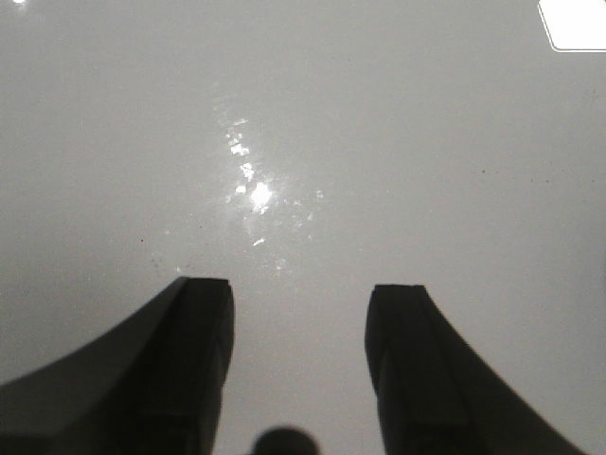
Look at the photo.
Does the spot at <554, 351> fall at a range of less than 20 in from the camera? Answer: Yep
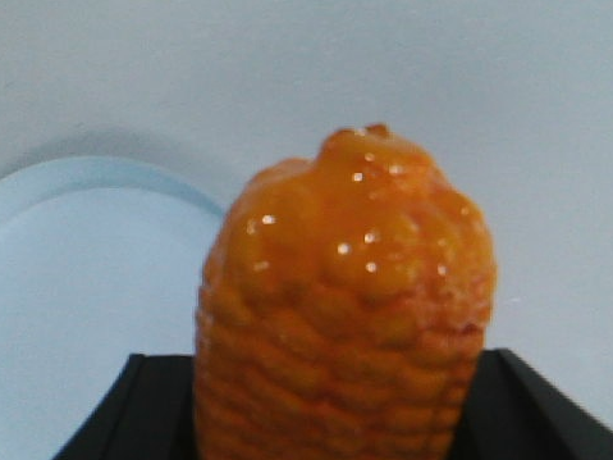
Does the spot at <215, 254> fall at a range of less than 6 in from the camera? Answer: Yep
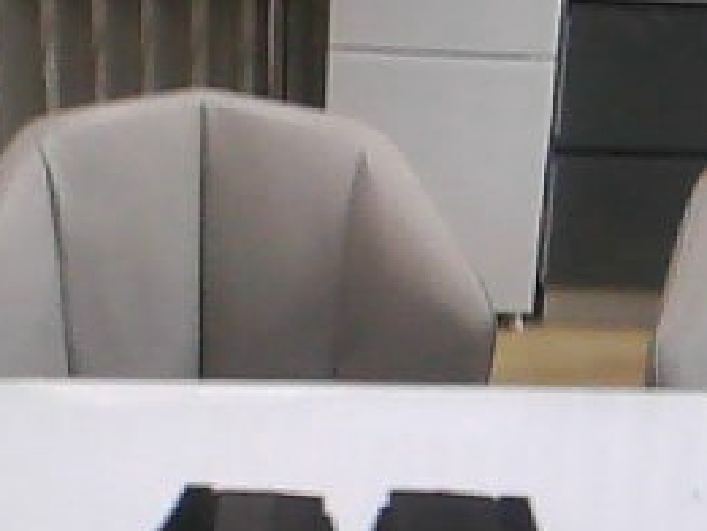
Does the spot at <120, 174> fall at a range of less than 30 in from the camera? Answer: Nope
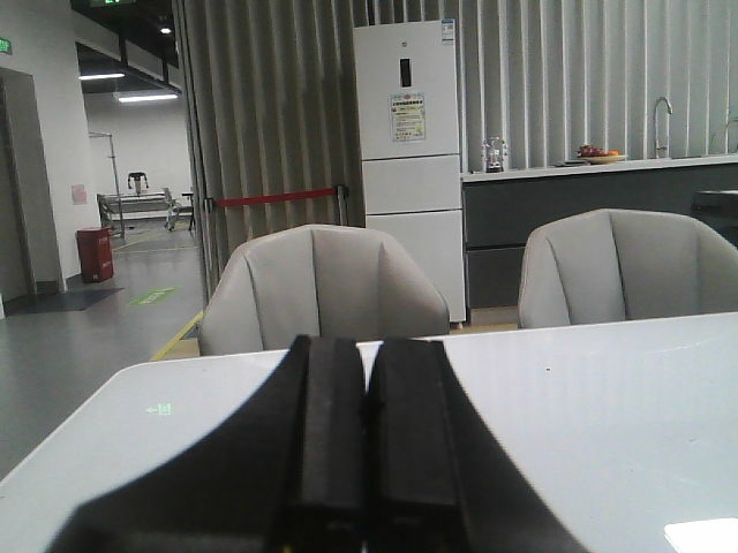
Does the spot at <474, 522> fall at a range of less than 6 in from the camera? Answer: Yep
